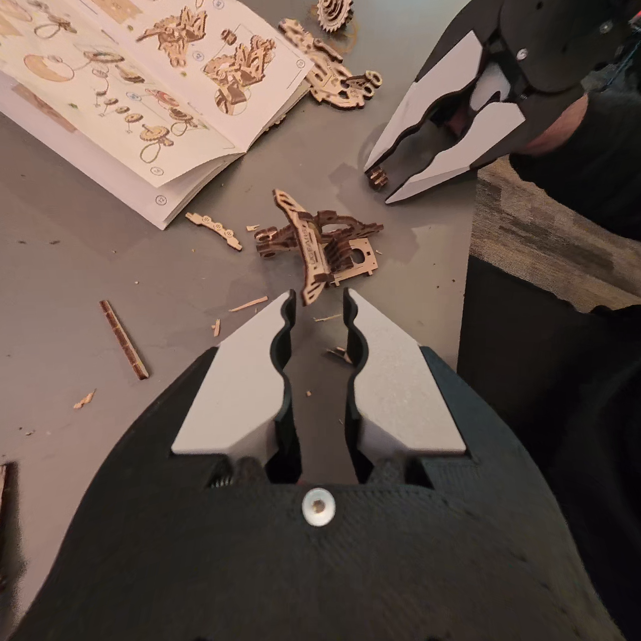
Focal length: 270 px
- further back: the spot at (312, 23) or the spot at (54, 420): The spot at (312, 23)
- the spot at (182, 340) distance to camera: 17.2 centimetres
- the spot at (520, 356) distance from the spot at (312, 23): 36.4 centimetres
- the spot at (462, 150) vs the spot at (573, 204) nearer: The spot at (462, 150)
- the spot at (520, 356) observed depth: 25.7 centimetres
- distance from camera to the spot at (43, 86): 14.4 centimetres
